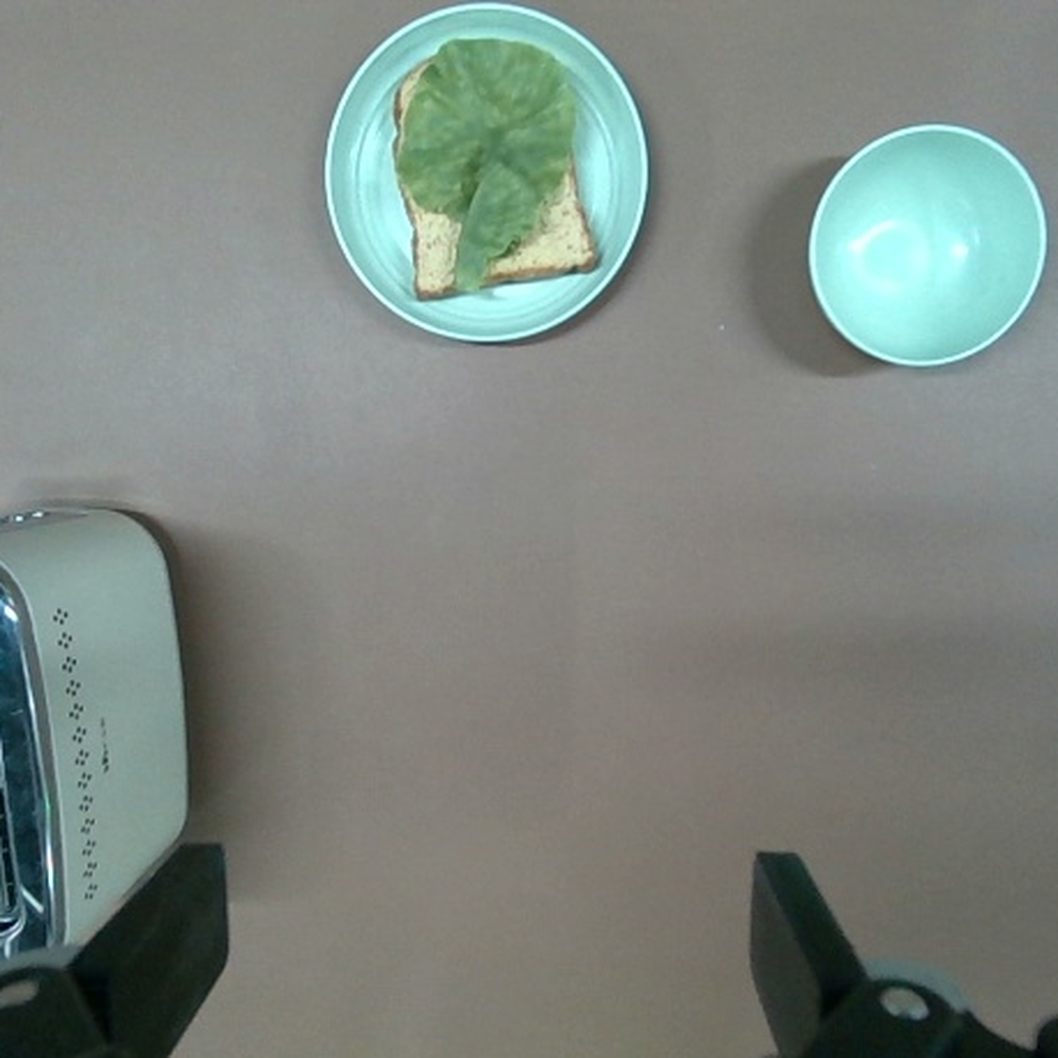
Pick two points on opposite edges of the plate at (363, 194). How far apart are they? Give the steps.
Physical size ≈ 20.0 cm
Edges: (369, 289), (603, 56)
Size in pixels = √((603 − 369)² + (289 − 56)²) = 330 px
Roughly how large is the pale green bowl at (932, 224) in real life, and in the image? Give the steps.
Physical size ≈ 13.6 cm
Edges: (927, 125), (927, 365)
Size in pixels = 365 − 125 = 240 px
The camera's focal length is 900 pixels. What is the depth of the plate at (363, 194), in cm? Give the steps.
Depth = focal length × physical size ÷ size in pixels = 900 × 20.0 ÷ 330 = 54.5 cm
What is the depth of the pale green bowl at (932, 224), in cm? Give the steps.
Depth = focal length × physical size ÷ size in pixels = 900 × 13.6 ÷ 240 = 51.0 cm
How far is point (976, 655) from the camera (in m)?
0.605
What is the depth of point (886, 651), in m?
0.607
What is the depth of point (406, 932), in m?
0.654
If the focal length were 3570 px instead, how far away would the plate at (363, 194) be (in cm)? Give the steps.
Depth = focal length × physical size ÷ size in pixels = 3570 × 20.0 ÷ 330 = 216.4 cm
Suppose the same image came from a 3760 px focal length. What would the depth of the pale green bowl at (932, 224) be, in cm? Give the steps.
Depth = focal length × physical size ÷ size in pixels = 3760 × 13.6 ÷ 240 = 213.1 cm
